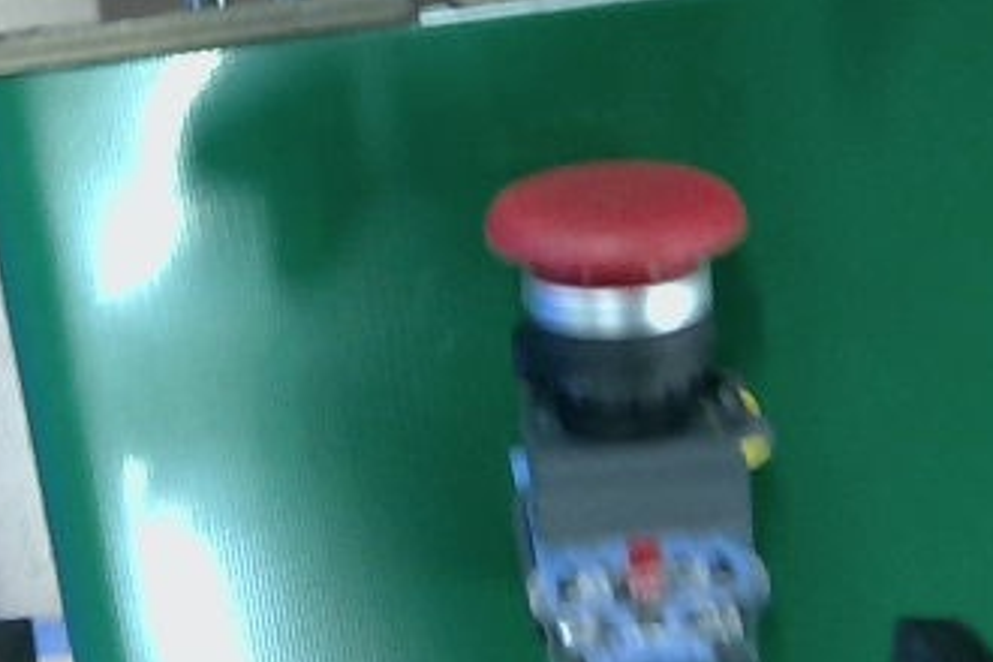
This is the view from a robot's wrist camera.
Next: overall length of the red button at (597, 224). 4.2 centimeters
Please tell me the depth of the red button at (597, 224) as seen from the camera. 22.3 centimeters
